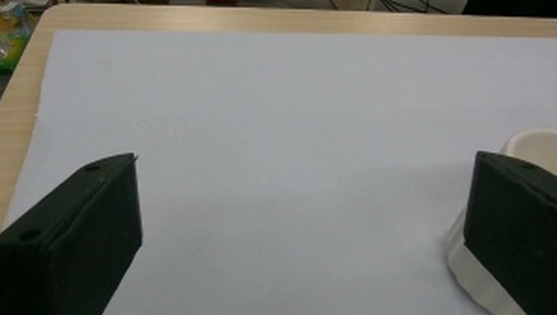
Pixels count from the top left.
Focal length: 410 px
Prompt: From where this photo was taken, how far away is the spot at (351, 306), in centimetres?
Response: 19 cm.

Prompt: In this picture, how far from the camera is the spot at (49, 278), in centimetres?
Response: 6 cm.

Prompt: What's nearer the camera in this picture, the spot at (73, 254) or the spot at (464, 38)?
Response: The spot at (73, 254).

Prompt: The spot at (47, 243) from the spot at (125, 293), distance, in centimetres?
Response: 13 cm.

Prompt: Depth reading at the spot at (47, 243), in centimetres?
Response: 6 cm.

